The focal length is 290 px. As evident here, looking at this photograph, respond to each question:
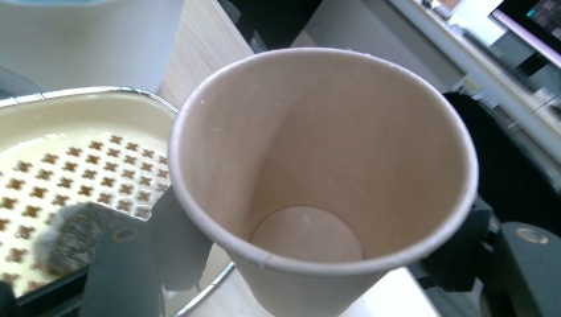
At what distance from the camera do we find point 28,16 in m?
0.181

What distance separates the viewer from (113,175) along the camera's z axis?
0.178 m

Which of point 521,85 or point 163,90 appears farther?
point 521,85

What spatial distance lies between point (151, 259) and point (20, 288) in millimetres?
121

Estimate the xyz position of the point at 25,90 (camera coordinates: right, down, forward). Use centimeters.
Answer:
(-21.5, -5.7, 24.1)

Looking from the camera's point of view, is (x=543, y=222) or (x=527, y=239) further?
(x=543, y=222)

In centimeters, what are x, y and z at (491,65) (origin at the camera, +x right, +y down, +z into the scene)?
(90.8, -39.9, 122.5)

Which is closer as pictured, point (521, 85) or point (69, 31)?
point (69, 31)

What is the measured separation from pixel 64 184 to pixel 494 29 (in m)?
1.797

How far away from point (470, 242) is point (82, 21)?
242 mm

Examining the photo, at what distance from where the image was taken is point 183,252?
73 millimetres

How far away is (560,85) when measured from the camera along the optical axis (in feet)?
4.197

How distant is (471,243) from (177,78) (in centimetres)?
41.2

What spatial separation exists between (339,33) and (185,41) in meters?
1.348

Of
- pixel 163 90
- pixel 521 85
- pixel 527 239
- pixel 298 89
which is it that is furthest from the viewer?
pixel 521 85

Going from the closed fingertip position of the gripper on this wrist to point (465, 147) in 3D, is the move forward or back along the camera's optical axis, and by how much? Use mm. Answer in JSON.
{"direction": "back", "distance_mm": 44}

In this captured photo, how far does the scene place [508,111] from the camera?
1175mm

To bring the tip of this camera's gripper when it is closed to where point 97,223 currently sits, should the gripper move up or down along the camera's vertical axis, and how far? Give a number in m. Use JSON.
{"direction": "down", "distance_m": 0.028}

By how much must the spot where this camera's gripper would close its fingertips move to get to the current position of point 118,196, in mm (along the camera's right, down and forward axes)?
(-106, 16, 59)

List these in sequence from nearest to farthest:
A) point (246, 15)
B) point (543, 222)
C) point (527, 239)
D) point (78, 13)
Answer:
point (527, 239)
point (78, 13)
point (543, 222)
point (246, 15)

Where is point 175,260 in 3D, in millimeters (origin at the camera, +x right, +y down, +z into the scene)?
(-26, 26, 71)

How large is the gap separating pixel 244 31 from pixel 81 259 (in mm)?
1710

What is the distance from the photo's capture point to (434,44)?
128.8cm

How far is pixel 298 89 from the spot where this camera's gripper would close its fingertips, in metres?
0.033

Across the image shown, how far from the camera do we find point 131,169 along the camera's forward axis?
0.610ft

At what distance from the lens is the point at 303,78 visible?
3.85 inches

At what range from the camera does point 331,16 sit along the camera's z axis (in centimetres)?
163.0
